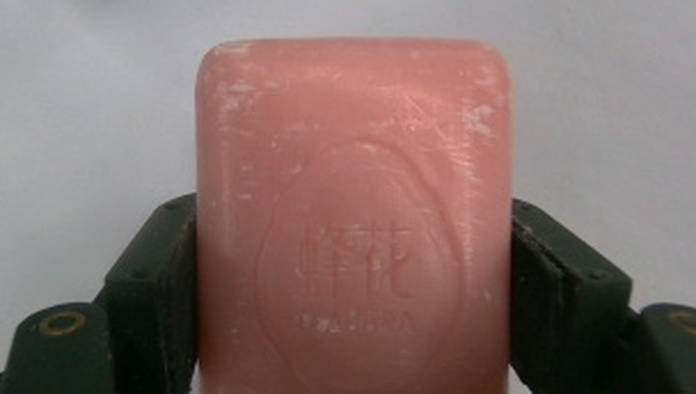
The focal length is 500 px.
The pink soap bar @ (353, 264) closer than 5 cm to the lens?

no

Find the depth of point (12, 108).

Roughly 13.5 cm.

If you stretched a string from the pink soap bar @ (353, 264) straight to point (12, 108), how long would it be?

Approximately 11.9 cm.

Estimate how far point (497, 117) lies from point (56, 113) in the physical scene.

About 12.1 cm.

